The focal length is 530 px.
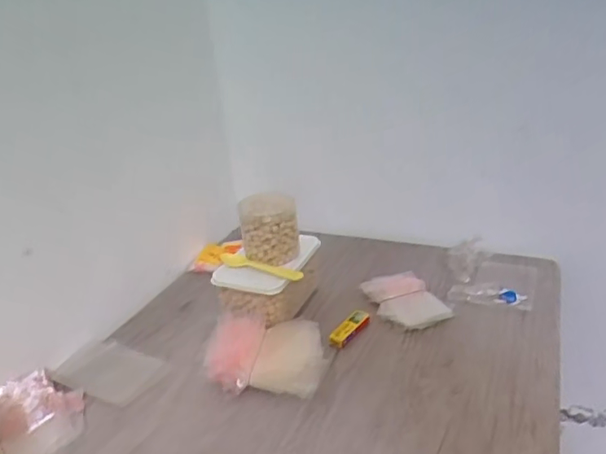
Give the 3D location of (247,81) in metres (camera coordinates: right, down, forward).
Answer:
(-0.059, -0.154, 0.564)

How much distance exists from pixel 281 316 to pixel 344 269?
215 millimetres

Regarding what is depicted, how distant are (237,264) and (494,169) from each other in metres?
0.511

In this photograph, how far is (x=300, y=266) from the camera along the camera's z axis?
0.959 metres

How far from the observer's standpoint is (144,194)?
825 millimetres

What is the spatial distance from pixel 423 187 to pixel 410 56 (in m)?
0.371

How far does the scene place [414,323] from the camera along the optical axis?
90.2 centimetres

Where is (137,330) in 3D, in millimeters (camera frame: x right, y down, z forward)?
(-294, 184, 947)

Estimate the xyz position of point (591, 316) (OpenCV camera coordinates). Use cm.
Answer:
(63.6, 19.7, 117.6)

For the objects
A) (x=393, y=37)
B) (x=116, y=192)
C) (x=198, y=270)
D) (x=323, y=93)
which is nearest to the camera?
(x=393, y=37)

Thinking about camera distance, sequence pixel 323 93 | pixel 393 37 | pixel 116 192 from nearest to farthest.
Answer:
pixel 393 37
pixel 323 93
pixel 116 192

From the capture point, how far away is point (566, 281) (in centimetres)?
115.7

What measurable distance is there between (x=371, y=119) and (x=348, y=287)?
0.360 metres

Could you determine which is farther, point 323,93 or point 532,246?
point 532,246

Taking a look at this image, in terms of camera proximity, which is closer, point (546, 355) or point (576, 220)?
point (546, 355)

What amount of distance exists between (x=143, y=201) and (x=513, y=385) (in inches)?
24.25

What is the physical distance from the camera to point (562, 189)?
106.1cm

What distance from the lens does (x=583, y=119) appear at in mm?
983

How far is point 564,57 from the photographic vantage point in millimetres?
885

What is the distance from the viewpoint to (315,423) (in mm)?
705

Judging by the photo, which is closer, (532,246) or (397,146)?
(397,146)

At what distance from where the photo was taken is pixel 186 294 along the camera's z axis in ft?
3.401

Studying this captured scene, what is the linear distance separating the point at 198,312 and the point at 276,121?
420 mm
